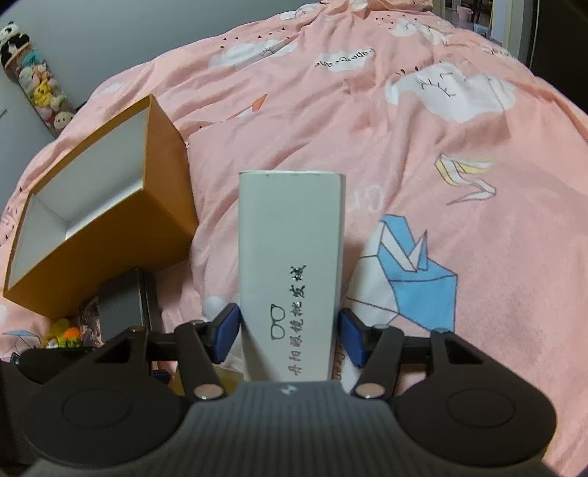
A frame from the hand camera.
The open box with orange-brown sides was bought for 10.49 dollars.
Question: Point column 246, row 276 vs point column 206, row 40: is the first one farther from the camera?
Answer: No

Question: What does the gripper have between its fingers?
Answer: A white box with Chinese writing

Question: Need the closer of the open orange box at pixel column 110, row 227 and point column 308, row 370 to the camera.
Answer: Point column 308, row 370

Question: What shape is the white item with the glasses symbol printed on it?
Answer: It is a long rectangular box with slightly rounded corners.

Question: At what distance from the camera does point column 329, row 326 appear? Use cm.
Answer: 11.9 cm

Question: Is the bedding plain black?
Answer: No, the bedding is pink with printed pictures on it.

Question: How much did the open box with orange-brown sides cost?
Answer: It cost 10.49 dollars.

